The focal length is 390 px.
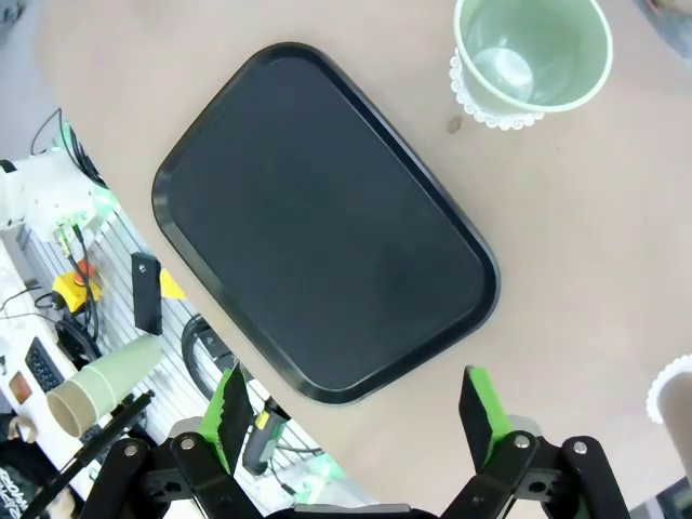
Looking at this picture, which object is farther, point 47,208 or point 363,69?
point 47,208

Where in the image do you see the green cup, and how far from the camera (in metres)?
(530, 49), 0.258 metres

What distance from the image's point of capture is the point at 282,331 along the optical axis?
0.424 m

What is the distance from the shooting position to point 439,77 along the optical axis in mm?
310

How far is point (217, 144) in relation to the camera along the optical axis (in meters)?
0.375

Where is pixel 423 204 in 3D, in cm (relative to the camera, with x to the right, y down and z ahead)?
(6.6, -6.2, 34.5)

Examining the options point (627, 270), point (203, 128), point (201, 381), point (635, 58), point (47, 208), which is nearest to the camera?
point (635, 58)

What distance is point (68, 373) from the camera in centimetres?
71.9

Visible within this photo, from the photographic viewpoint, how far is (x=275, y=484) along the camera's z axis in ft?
2.200

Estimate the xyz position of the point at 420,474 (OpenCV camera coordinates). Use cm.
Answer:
(8.9, 25.3, 44.8)

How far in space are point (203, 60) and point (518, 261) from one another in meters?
0.378

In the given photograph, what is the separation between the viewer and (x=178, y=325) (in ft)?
2.160

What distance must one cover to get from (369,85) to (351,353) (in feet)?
0.878

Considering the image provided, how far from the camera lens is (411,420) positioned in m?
0.425

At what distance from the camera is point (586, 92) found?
0.531 ft

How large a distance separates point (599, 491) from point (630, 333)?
0.356 meters

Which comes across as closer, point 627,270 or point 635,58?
point 635,58

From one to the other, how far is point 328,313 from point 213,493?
0.330 m
